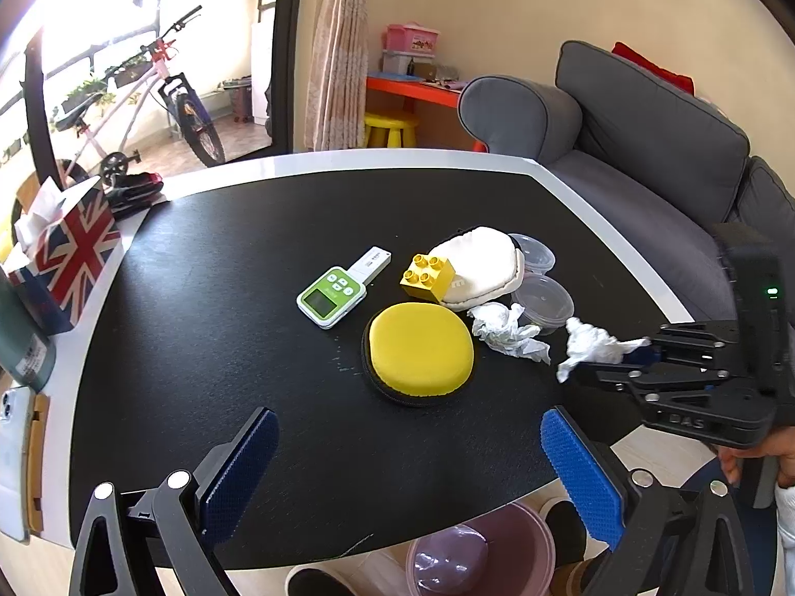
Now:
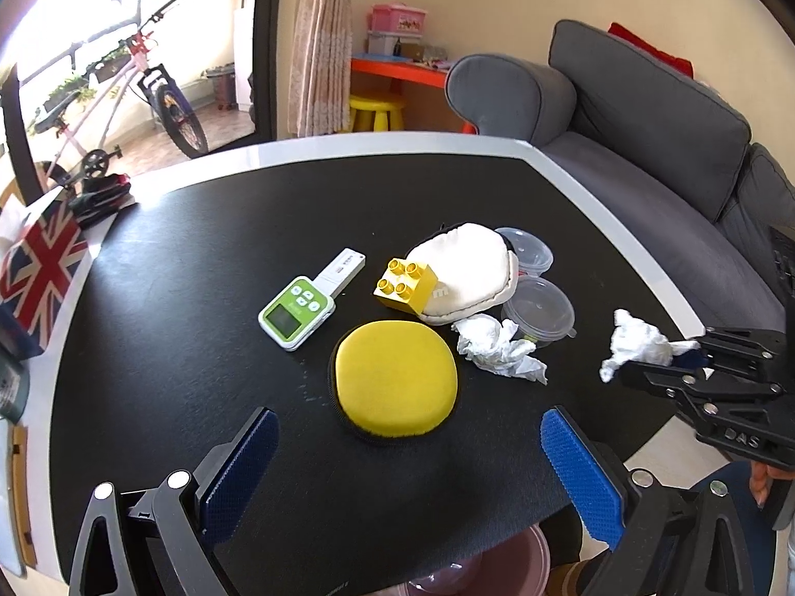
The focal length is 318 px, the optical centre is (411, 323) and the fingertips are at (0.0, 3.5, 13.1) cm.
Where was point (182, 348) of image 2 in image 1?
[221, 326]
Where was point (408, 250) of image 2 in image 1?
[429, 248]
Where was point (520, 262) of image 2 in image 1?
[526, 261]
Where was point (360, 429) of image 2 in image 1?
[390, 390]
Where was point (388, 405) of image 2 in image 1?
[416, 370]
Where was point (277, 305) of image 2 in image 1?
[315, 289]
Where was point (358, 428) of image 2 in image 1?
[389, 389]
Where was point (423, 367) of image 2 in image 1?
[445, 340]
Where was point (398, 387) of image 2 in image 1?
[424, 356]
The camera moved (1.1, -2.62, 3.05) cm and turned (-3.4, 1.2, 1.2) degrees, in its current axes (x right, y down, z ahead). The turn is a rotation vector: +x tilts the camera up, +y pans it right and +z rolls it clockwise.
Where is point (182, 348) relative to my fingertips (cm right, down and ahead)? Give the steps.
In image 1: (221, 326)
Lens distortion: too large to triangulate
Depth ≈ 18.7 cm
Right of the camera ≈ -16.7 cm
Down from the camera ≈ 1.8 cm
Offset = (right, down, depth) - fingertips = (-16.7, 1.8, 18.7) - (0.0, 3.5, 13.1) = (-16.7, -1.7, 5.6) cm
Between the fingers? no
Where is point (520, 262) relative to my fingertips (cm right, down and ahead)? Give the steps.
In image 1: (526, 261)
Lens distortion: small
Corrected for the turn = (526, 261) rotated by (3.4, -1.2, -1.2) degrees = (519, 239)
Disparity in y = 239 - 262 = -23 px
Pixels from centre = 239 - 323 = -84 px
Depth = (focal length × move down - pixels from centre × move ahead) / disparity = (318 × (-2.62) - (-84) × 3.05) / (-23) = (-833.16 - (-256.2)) / (-23) = -576.96 / (-23) = 25.1 cm
Right of the camera ≈ 9.1 cm
Down from the camera ≈ -5.1 cm
Offset = (right, down, depth) - fingertips = (9.1, -5.1, 25.1) - (0.0, 3.5, 13.1) = (9.1, -8.6, 12.0) cm
Between the fingers? no
